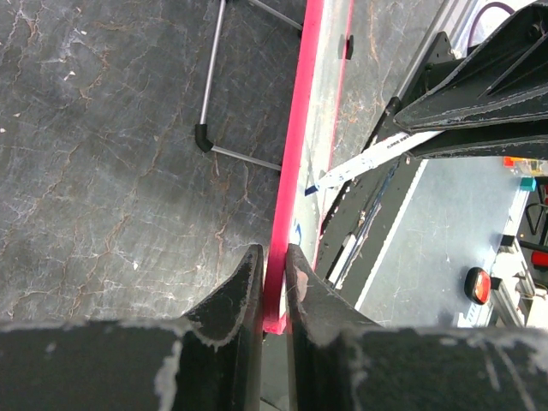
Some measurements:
In the real scene, the point at (155, 100) and the point at (64, 42) are separated by 7.3 cm, point to point.
The 3D distance between the point at (38, 61) and the point at (295, 157) comes to 22.1 cm.
The distance between the lens and the point at (295, 157) is 13.3 cm.
Taking depth into account, the point at (298, 287) and the point at (451, 94) are 12.5 cm apart.
Of the pair the point at (38, 61) and the point at (485, 221), the one farther out is the point at (485, 221).
The z-distance from the camera to the point at (451, 94) is 16.9 cm.
Between the point at (64, 42) and the point at (298, 287), the greater distance from the camera belongs to the point at (64, 42).
Seen from the camera, the point at (155, 100) lies at a depth of 30.5 cm.
